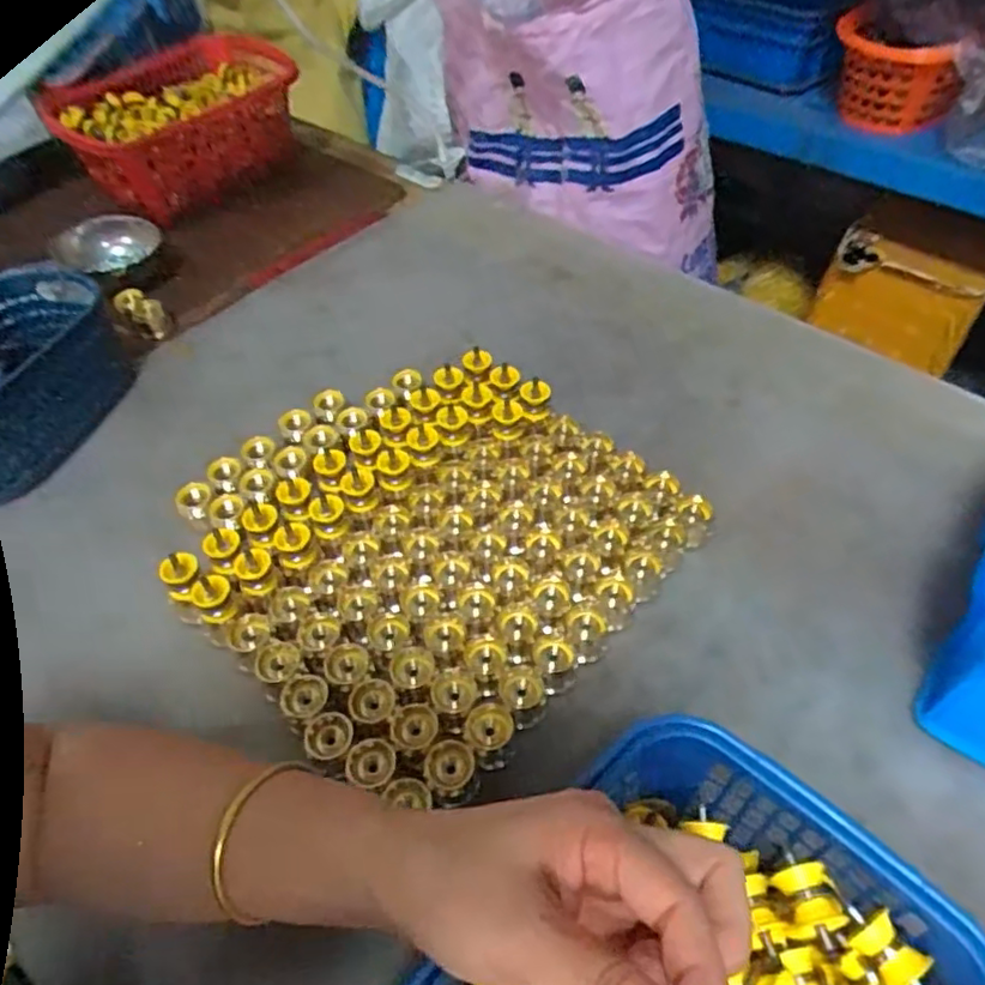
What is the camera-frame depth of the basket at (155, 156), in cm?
87.6
